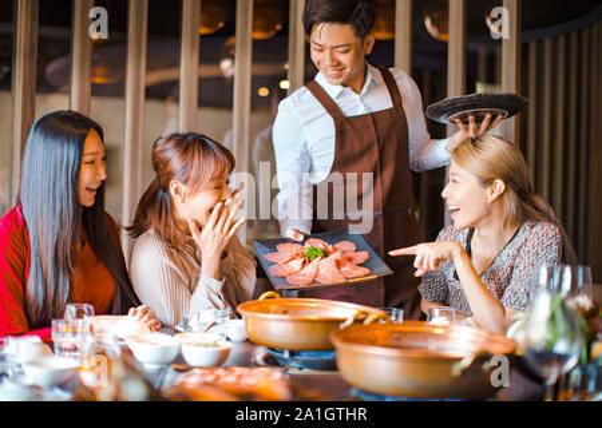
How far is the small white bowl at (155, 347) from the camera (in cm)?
128.3
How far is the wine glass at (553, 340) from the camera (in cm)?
101.4
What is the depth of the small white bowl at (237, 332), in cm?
161.9
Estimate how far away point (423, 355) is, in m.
0.991
